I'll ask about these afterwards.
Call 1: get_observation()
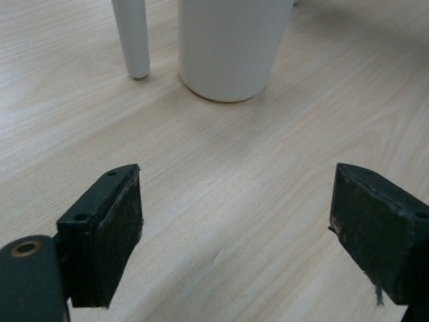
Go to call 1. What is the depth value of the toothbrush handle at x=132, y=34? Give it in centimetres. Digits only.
18.8
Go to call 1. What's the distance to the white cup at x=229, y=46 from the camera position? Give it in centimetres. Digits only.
17.9
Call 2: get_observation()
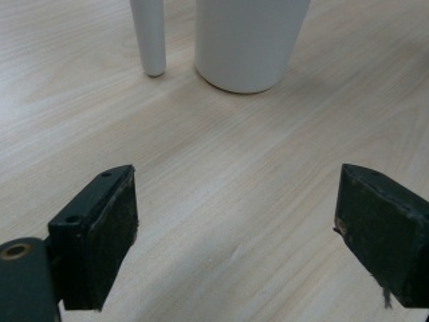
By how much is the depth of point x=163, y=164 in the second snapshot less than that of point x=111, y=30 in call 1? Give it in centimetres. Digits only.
9.2
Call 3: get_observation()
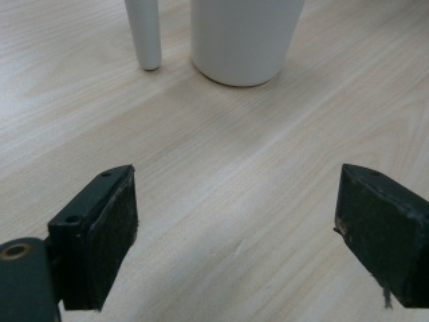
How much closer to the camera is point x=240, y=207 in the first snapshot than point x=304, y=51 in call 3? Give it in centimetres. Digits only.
7.9
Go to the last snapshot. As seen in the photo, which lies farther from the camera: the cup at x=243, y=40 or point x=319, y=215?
cup at x=243, y=40
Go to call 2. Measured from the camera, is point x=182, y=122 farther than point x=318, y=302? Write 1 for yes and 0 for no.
1
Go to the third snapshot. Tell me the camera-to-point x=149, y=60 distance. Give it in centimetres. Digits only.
20.8
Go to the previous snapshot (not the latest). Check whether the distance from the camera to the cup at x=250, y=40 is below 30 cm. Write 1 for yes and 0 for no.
1
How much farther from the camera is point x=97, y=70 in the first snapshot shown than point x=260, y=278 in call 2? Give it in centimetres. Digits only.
8.9
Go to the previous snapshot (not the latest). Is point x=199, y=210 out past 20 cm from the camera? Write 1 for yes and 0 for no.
0
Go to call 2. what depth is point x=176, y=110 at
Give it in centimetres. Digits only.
19.8
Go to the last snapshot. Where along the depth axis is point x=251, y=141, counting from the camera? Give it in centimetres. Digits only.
18.1
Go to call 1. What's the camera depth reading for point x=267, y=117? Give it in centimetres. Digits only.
21.1
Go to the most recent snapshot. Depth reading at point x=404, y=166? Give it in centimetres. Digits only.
17.8
